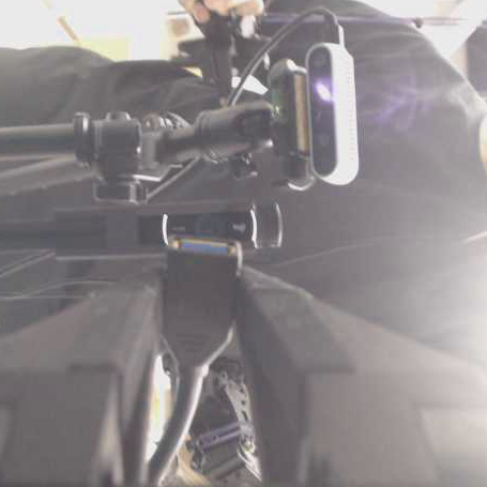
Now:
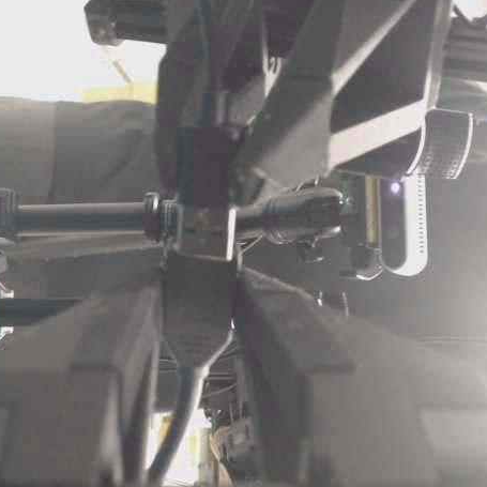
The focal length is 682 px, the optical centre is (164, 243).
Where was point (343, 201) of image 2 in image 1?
[273, 112]
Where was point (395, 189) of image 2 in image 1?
[325, 96]
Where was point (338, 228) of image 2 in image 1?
[271, 141]
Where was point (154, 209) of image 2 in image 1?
[84, 130]
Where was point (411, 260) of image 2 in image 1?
[342, 167]
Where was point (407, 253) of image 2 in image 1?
[338, 159]
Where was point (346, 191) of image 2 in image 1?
[276, 99]
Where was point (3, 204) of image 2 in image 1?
out of view
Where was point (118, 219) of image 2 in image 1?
[47, 142]
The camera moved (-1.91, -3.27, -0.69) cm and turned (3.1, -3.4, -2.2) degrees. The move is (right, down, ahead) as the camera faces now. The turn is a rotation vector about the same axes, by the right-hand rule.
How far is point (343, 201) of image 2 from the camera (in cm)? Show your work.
In image 1: (273, 112)
Lens distortion: small
Corrected for the turn = (273, 112) rotated by (-3.1, 3.4, 2.2) degrees = (318, 154)
Shift in y = 154 - 201 = -47 px
Pixels from centre = 154 - 243 = -89 px
Depth = (focal length * move down - pixels from centre * move ahead) / shift = (682 * (-3.27) - (-89) * (-0.69)) / (-47) = (-2230.14 - 61.41) / (-47) = -2291.55 / (-47) = 48.8 cm
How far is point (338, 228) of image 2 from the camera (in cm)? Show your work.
In image 1: (271, 141)
Lens distortion: small
Corrected for the turn = (271, 141) rotated by (-3.1, 3.4, 2.2) degrees = (315, 182)
Shift in y = 182 - 228 = -46 px
Pixels from centre = 182 - 243 = -61 px
Depth = (focal length * move down - pixels from centre * move ahead) / shift = (682 * (-3.27) - (-61) * (-0.69)) / (-46) = (-2230.14 - 42.09) / (-46) = -2272.23 / (-46) = 49.4 cm
